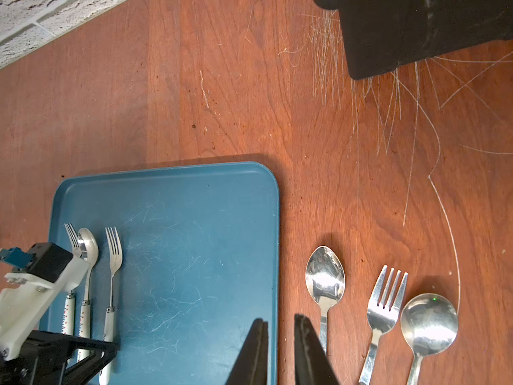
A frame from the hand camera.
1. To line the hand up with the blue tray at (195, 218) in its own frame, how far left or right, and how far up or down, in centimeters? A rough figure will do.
left 11 centimeters and down 5 centimeters
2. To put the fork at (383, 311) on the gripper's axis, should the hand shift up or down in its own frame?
down
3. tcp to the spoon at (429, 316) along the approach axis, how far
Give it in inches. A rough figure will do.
about 2 inches
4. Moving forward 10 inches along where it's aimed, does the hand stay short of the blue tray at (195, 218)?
no
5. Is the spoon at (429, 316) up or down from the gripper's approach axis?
down
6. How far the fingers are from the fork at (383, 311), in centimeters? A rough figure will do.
about 13 centimeters
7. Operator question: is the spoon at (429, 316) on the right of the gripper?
yes
